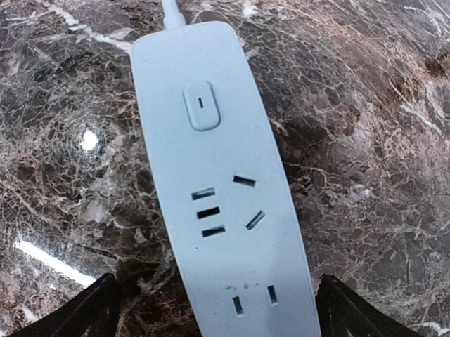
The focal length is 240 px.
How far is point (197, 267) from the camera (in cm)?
7.5
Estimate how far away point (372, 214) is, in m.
0.11
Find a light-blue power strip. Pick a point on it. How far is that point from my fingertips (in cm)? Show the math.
Where the fingertips would meet: pixel (219, 291), depth ≈ 9.4 cm
Light-blue power strip: pixel (221, 175), depth ≈ 7.9 cm
Forward = object depth − fingertip depth = 7.9 − 9.4 = -1.5 cm
Right of the fingertips ≈ 0.1 cm
Down from the fingertips ≈ -5.0 cm
Distance = √(forward² + right² + down²) = √((-1.5)² + 0.1² + (-5.0)²) = 5.2 cm
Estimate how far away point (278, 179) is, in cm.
8.0
